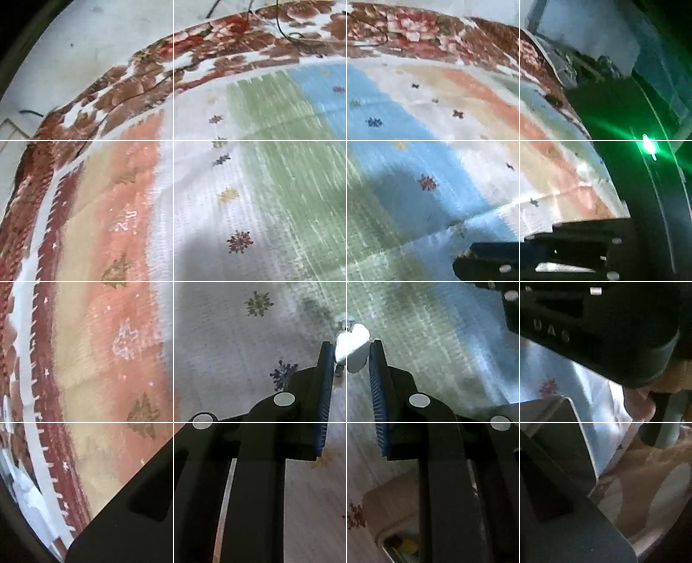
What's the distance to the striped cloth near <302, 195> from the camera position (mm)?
237
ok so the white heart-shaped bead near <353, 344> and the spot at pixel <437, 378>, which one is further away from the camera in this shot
spot at pixel <437, 378>
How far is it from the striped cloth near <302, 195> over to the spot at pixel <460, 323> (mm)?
180
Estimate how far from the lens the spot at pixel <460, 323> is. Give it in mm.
201
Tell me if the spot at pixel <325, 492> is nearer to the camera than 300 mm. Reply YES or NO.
YES
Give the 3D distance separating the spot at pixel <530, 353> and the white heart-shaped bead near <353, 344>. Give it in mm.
176
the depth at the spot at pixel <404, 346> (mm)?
191
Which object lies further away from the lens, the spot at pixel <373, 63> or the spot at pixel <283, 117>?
spot at pixel <373, 63>
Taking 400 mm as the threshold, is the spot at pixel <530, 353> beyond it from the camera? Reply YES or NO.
NO
